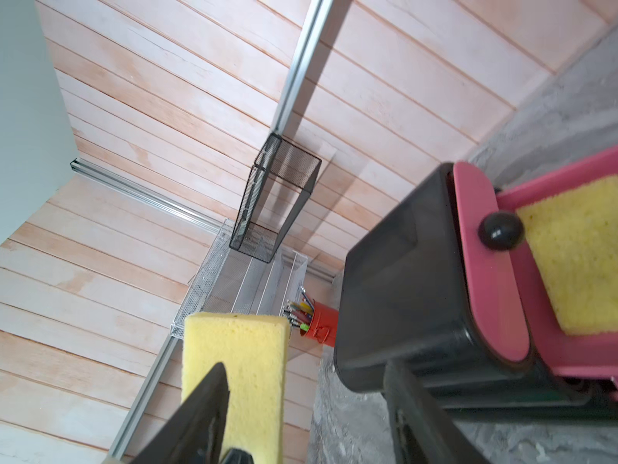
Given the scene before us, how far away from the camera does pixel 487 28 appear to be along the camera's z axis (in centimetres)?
41.1

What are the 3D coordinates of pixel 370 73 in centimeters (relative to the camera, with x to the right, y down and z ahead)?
(12.1, -29.0, 50.4)

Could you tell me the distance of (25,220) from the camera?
2.455 ft

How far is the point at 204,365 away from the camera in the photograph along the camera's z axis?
0.163m

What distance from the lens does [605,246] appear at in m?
0.208

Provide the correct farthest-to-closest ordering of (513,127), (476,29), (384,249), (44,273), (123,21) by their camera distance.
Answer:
(44,273) > (123,21) > (513,127) > (476,29) > (384,249)

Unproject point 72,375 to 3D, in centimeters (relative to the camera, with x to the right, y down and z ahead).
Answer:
(-56.8, 32.1, 62.3)

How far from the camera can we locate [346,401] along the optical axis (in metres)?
0.612

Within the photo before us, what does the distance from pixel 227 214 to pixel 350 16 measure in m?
0.643

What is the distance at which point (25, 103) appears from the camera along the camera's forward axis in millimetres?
631

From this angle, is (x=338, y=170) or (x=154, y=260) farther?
(x=154, y=260)

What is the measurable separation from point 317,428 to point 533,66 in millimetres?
863

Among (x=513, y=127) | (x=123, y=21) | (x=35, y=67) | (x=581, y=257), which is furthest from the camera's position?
(x=35, y=67)

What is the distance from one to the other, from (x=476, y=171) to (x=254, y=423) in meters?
0.289

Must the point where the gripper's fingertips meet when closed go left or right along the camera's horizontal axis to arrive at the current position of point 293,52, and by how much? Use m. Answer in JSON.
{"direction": "left", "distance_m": 0.031}

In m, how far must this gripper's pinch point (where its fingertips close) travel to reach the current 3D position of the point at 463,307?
0.137

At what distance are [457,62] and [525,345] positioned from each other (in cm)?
46.1

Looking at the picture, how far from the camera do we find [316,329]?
0.681 metres

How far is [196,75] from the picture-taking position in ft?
1.930

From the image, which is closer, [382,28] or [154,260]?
[382,28]

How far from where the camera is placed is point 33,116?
2.166ft

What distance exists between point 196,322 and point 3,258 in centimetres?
90.7

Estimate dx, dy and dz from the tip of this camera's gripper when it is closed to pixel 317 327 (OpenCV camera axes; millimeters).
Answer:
(21, 183, 585)

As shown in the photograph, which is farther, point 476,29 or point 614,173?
point 476,29

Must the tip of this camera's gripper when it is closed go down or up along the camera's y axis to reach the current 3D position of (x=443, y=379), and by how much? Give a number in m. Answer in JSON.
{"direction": "down", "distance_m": 0.057}

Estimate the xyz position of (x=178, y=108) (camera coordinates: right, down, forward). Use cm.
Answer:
(-33.2, -29.3, 65.5)
